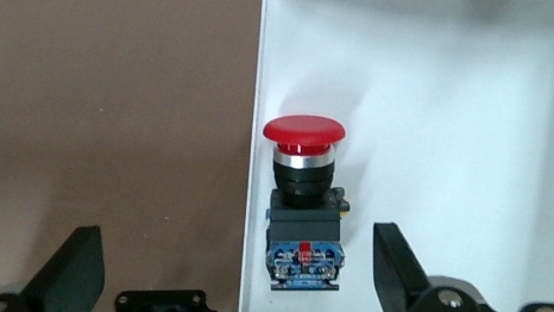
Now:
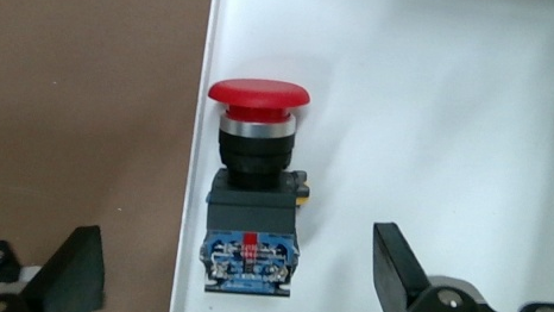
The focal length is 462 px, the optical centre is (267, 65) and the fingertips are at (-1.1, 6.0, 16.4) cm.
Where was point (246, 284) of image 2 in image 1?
[304, 282]
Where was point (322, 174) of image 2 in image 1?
[357, 188]
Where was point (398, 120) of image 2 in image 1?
[416, 141]
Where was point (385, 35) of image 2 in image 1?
[402, 69]
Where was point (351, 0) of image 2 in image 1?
[373, 46]
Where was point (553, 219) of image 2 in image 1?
[546, 214]
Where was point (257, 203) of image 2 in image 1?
[308, 219]
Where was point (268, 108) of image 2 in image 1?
[313, 145]
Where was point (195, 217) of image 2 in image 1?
[254, 228]
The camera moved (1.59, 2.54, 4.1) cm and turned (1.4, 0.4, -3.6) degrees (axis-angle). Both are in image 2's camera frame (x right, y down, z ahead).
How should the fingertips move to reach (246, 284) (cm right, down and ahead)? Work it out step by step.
Match in image 1: (304, 282)
Lens distortion: small
With the camera's turn undone = (304, 282) rotated by (-1.4, -0.4, 3.6) degrees = (287, 298)
Shift in x = 287 − 246 = 41 px
Pixels from centre = 287 − 267 = 20 px
Depth = (focal length × move right − pixels from centre × move ahead) ÷ shift = (462 × 1.59 − 20 × 4.1) ÷ 41 = (734.58 − 82) ÷ 41 = 652.58 ÷ 41 = 15.9 cm
Right of the camera = (x − centre x) × depth ÷ focal length = (246 − 267) × 15.9 ÷ 462 = -0.7 cm
Down from the camera = (y − centre y) × depth ÷ focal length = (284 − 65) × 15.9 ÷ 462 = 7.5 cm
From the fingertips = (right, down, depth) − fingertips = (-0.7, 7.5, 15.9) − (-1.1, 6.0, 16.4) = (0.4, 1.5, -0.5) cm
Between the fingers? maybe
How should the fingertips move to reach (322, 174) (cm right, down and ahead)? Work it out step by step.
Match in image 1: (357, 188)
Lens distortion: small
With the camera's turn undone = (357, 188) rotated by (-1.4, -0.4, 3.6) degrees = (346, 205)
Shift in y = 205 − 174 = 31 px
Pixels from centre = 205 − 65 = 140 px
Depth = (focal length × move down − pixels from centre × move ahead) ÷ shift = (462 × 2.54 − 140 × 4.1) ÷ 31 = (1173.48 − 574) ÷ 31 = 599.48 ÷ 31 = 19.3 cm
Right of the camera = (x − centre x) × depth ÷ focal length = (322 − 267) × 19.3 ÷ 462 = 2.3 cm
Down from the camera = (y − centre y) × depth ÷ focal length = (174 − 65) × 19.3 ÷ 462 = 4.6 cm
From the fingertips = (right, down, depth) − fingertips = (2.3, 4.6, 19.3) − (-1.1, 6.0, 16.4) = (3.4, -1.4, 2.9) cm
Between the fingers? no
